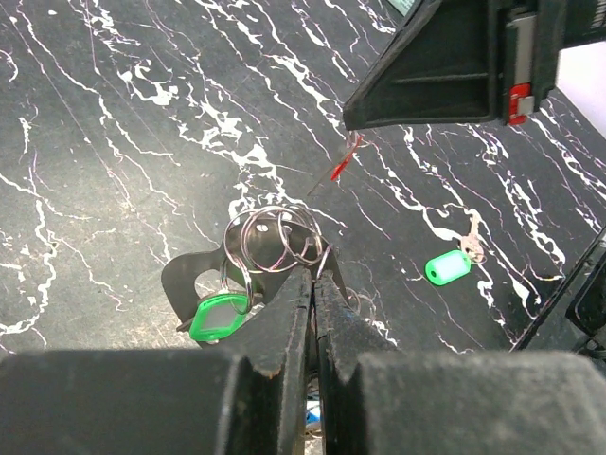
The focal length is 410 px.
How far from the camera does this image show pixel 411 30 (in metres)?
0.190

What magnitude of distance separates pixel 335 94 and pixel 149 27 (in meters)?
0.169

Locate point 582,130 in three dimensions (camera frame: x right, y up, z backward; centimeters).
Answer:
(38.3, 13.3, -54.2)

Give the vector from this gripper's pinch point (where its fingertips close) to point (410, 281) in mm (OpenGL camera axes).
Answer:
(81, -23, -168)

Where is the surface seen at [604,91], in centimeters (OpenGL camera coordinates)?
(43.4, 19.6, -56.8)

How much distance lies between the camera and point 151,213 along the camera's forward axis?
0.267m

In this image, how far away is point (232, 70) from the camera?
352 mm

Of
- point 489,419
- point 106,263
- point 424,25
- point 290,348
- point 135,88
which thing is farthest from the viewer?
point 135,88

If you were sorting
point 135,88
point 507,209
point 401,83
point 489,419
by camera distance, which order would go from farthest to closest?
point 507,209
point 135,88
point 401,83
point 489,419

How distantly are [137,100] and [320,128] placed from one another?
147mm

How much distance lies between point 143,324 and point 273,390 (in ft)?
0.698

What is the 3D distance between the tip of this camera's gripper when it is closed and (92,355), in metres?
0.117

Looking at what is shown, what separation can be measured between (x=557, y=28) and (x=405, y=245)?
19.5 cm

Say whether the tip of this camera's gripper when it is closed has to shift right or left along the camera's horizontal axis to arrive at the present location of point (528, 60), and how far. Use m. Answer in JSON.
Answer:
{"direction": "right", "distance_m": 0.096}

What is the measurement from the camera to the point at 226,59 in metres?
0.355

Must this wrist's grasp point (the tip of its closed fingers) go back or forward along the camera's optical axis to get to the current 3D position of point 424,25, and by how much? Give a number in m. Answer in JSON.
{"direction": "forward", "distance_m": 0.040}

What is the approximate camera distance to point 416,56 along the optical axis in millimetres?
202

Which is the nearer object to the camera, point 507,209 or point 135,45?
point 135,45

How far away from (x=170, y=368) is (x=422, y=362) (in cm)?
2.0

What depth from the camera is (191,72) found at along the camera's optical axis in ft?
1.097

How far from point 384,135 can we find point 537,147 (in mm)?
223

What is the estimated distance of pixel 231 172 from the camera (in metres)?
0.303

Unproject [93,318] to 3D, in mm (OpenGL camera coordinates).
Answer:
(-115, -50, -227)

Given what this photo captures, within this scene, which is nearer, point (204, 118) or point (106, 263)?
point (106, 263)

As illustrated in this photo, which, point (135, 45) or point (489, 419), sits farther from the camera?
point (135, 45)

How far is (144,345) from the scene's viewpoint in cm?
22.9

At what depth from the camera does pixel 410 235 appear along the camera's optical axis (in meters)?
0.339
